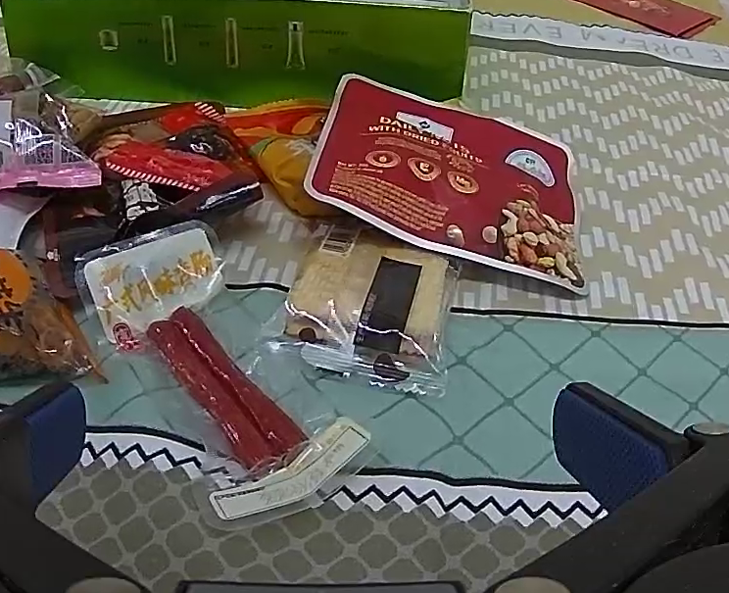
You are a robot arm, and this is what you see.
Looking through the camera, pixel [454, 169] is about 316 millimeters away.
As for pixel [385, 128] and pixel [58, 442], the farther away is pixel [385, 128].
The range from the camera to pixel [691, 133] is 411 millimeters.
